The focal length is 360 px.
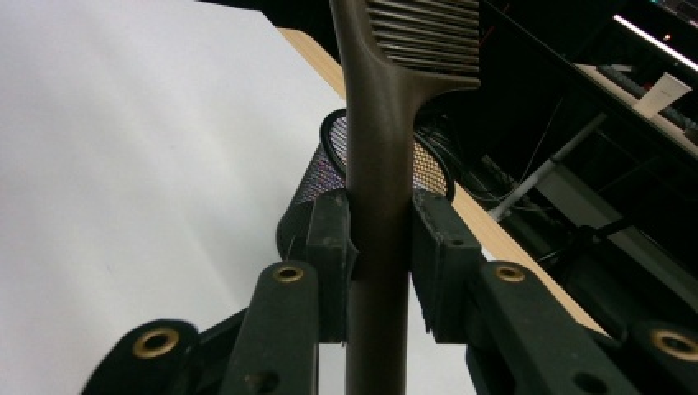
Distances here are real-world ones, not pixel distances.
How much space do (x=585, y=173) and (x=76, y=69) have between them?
5.942ft

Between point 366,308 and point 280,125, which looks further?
point 280,125

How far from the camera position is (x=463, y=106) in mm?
1855

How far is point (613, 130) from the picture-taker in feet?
4.742

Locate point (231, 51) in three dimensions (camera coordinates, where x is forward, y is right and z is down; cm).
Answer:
(40.8, -13.4, -16.6)

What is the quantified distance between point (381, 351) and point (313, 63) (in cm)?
49.2

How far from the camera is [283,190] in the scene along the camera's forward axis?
0.968ft

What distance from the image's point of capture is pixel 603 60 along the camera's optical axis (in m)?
1.319

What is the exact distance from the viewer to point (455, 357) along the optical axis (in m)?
0.253

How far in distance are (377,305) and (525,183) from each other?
5.259 ft

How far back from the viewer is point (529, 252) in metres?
1.605

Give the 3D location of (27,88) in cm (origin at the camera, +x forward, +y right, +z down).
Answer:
(25.1, -22.7, -7.7)

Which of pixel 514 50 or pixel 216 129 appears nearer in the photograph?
pixel 216 129

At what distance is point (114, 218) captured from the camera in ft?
0.705

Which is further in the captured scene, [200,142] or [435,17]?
[200,142]

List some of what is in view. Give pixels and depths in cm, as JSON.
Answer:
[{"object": "cup", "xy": [318, 175], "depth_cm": 20.5}]

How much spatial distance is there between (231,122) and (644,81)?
1510 millimetres

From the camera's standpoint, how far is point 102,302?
0.182m
